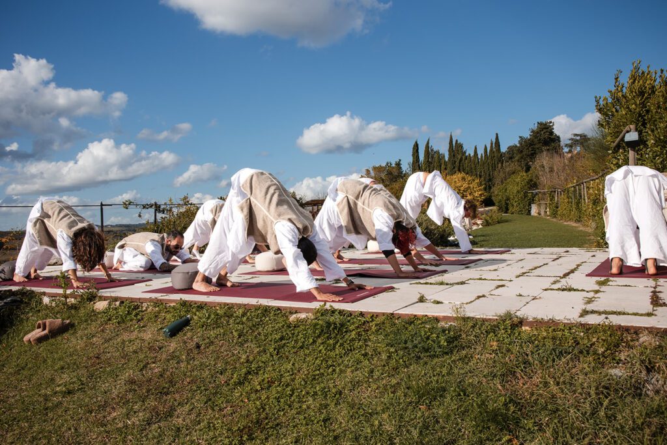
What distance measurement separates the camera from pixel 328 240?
23.2 ft

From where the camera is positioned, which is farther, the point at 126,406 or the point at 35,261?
the point at 35,261

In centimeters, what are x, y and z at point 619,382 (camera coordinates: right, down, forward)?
(149, 83, 252)

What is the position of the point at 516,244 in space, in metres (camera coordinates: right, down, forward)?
(4.31, 0.51, 11.40)

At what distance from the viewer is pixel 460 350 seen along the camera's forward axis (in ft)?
9.93

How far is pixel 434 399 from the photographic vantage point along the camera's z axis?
2.63m

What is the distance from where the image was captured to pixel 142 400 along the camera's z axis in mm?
3182

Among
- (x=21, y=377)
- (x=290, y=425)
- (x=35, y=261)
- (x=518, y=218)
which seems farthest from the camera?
(x=518, y=218)

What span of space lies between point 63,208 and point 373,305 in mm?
4738

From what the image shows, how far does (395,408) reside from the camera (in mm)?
2623

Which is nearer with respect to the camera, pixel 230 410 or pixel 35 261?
pixel 230 410

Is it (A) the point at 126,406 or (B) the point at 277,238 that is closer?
(A) the point at 126,406

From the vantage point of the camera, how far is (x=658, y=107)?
319 inches

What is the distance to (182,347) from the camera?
3785 millimetres

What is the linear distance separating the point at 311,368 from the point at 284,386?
0.69 feet

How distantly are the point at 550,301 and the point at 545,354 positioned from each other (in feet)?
4.07

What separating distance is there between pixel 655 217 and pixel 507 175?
3887 cm

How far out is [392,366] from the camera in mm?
2994

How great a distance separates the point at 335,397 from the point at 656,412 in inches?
64.2

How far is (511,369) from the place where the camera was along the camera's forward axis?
2740mm

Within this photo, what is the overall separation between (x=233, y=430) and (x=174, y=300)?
2.36m

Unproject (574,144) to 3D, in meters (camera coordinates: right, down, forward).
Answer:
(22.37, -7.25, 44.81)

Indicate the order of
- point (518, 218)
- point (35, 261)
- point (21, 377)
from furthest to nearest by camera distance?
1. point (518, 218)
2. point (35, 261)
3. point (21, 377)
